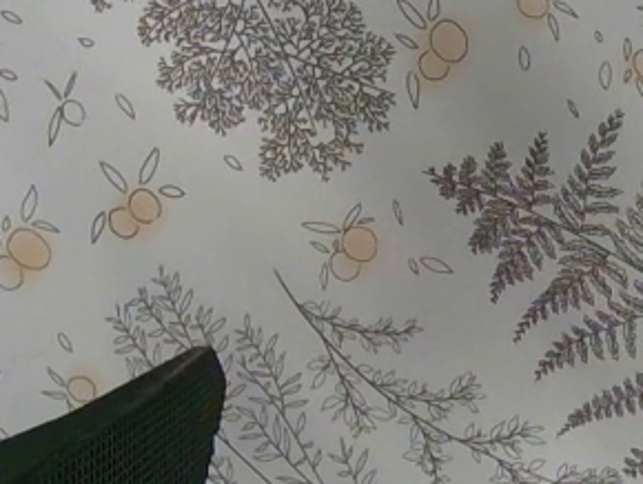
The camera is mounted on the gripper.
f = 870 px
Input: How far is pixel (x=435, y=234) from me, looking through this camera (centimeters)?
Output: It's roughly 23.8 cm from the lens.
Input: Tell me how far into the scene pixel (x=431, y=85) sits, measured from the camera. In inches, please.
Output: The depth is 9.1 in.
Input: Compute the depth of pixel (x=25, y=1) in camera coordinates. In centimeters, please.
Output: That's 25.1 cm.
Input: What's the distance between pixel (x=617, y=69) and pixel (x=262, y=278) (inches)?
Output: About 4.4 in apart.
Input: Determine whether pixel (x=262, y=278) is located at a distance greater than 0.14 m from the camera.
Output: yes
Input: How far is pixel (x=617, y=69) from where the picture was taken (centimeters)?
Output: 22.0 cm.
